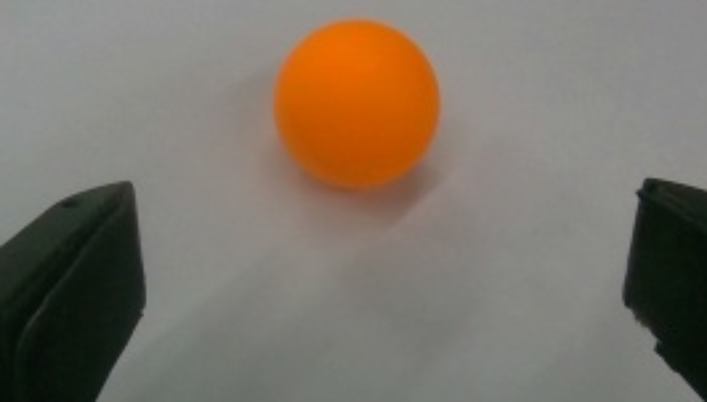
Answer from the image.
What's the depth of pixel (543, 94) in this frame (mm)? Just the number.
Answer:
180
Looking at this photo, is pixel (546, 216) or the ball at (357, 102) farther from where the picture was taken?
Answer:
pixel (546, 216)
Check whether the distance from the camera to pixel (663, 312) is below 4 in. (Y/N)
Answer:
Y
